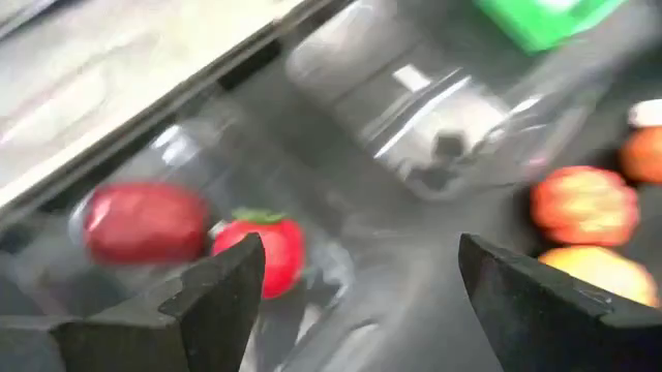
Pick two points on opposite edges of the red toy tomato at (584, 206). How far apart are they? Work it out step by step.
True span ≈ 7.4 cm
Edge pixels: (584, 166), (584, 244)
Apparent span = 244 - 166 = 78 px
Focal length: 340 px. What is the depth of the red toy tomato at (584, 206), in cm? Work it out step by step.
Distance from the camera = focal length × true span / apparent span = 340 × 7.4 / 78 = 32.3 cm
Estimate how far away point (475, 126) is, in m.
0.372
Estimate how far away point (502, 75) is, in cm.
39.7
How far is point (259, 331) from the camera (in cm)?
28.9
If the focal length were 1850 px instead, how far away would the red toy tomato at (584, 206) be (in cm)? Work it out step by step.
Distance from the camera = focal length × true span / apparent span = 1850 × 7.4 / 78 = 175.5 cm
